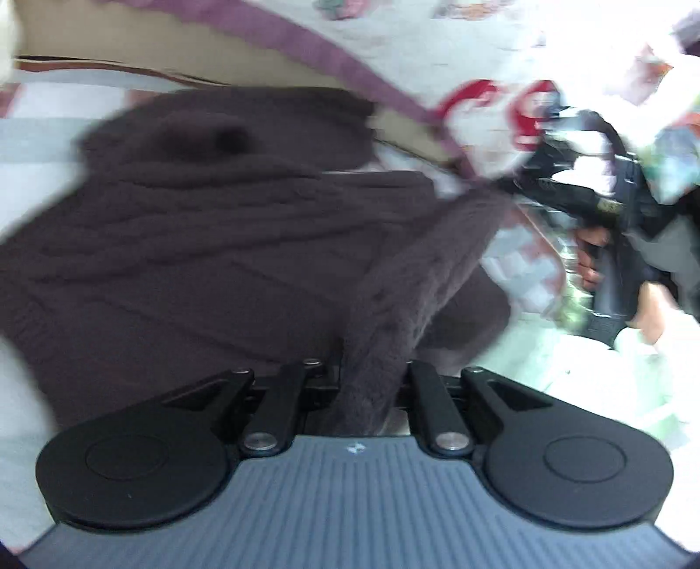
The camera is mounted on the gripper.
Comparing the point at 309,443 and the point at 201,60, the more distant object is the point at 201,60.
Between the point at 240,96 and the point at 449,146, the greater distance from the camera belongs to the point at 449,146.
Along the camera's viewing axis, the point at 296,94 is 43.4 cm out.
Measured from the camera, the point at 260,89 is 39.4 cm away.
